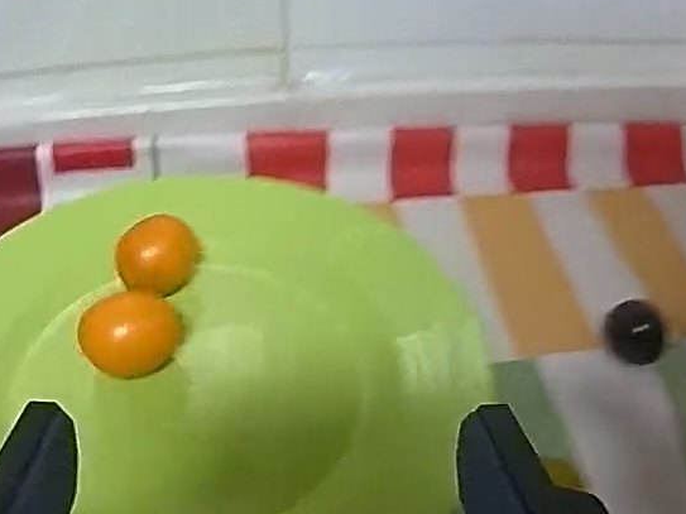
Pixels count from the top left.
In camera coordinates, the orange @ (x=132, y=334) has a depth of 0.284 m.
The green plate @ (x=258, y=481) appears at a camera distance of 0.253 m.
The width of the orange @ (x=132, y=334) is 0.038 m.
The segment joining the green plate @ (x=258, y=481) and the orange @ (x=132, y=334) has a length of 0.073 m.
